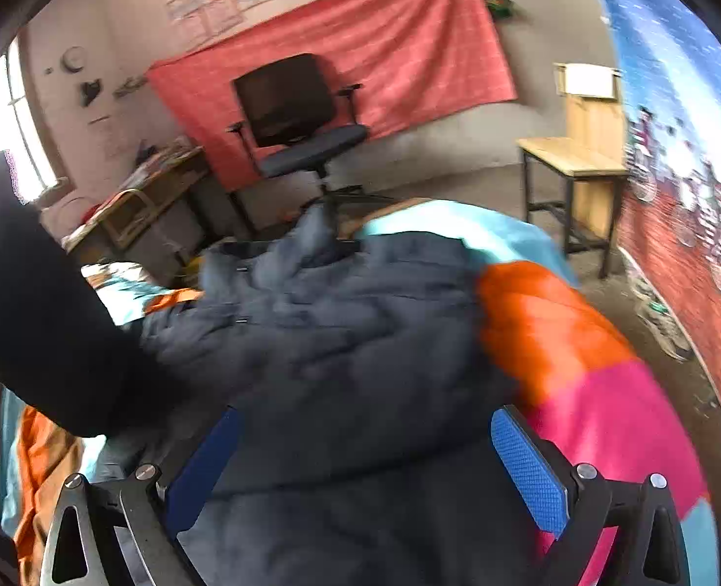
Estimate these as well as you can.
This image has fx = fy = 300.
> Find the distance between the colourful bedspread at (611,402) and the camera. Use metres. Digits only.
0.165
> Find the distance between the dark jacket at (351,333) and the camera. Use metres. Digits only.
0.264
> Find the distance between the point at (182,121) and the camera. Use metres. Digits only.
1.308
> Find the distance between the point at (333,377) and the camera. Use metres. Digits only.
0.224
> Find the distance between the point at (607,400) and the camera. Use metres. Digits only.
0.166
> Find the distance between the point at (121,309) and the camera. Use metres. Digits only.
0.471
